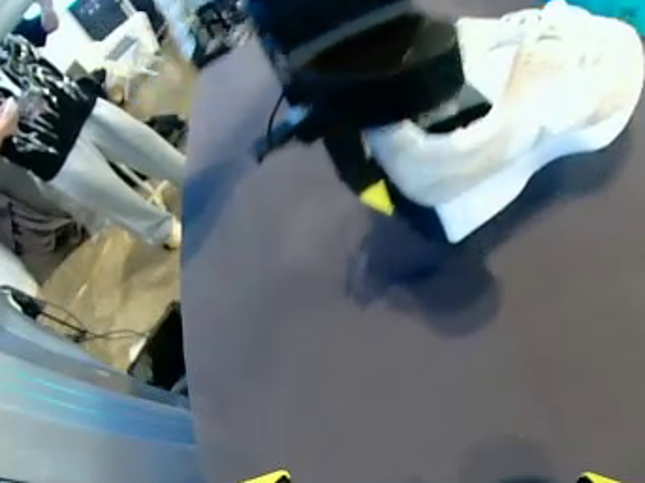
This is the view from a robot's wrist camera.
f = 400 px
Depth estimate for pixel (247, 322), please. Give it in inches. Answer: 15.6 inches
Compute the depth of pixel (237, 401) in camera coordinates. Give it in inches. Answer: 14.0 inches
whats closer to the camera pixel (188, 297) or pixel (155, 356) Answer: Pixel (188, 297)
Estimate the distance that separates pixel (247, 322) and pixel (343, 14). Give it in inches. Answer: 12.1 inches
Straight-line distance, pixel (188, 297) to pixel (237, 401) (inches)? Answer: 6.0 inches
What depth does the camera see pixel (128, 346) at (inches)? Answer: 66.1 inches
